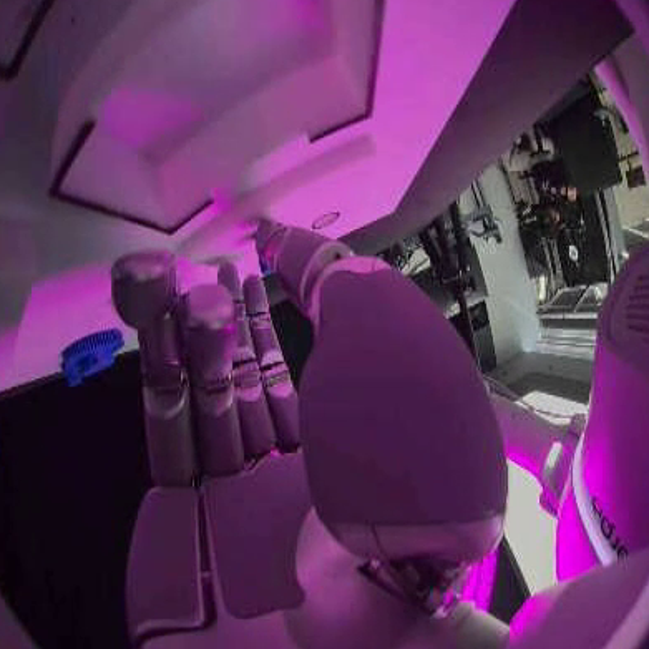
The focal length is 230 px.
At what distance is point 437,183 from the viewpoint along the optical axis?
0.689 ft

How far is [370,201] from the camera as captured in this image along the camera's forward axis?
17.6 centimetres

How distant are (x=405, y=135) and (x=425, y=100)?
0.024 m

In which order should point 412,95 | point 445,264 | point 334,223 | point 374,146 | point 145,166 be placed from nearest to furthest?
point 145,166
point 412,95
point 374,146
point 334,223
point 445,264

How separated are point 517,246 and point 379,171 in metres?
3.137

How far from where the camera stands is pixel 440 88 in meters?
0.070

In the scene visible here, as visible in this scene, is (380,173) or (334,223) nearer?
(380,173)

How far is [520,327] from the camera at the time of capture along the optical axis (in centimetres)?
232.8

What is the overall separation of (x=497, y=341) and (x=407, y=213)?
3.050 meters

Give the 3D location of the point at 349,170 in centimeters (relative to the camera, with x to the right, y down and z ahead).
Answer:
(1.4, -6.7, 11.1)

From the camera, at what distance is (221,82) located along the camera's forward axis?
0.028 meters

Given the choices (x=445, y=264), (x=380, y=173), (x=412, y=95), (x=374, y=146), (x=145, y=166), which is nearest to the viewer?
(x=145, y=166)

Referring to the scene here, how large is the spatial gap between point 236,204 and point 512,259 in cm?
318.6

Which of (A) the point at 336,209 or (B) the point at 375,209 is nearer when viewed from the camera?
(A) the point at 336,209

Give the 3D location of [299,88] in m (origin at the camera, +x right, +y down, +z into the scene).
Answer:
(-0.005, -0.040, 0.037)

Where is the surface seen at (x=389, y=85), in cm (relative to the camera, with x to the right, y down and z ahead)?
(2.4, -7.0, 6.2)

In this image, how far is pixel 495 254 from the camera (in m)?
2.216

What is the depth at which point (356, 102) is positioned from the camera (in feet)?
0.146

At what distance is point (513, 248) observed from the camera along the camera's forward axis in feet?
6.902

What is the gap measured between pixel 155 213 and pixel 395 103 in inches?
3.68

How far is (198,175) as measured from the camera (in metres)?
0.045

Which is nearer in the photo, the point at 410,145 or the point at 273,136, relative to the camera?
the point at 273,136
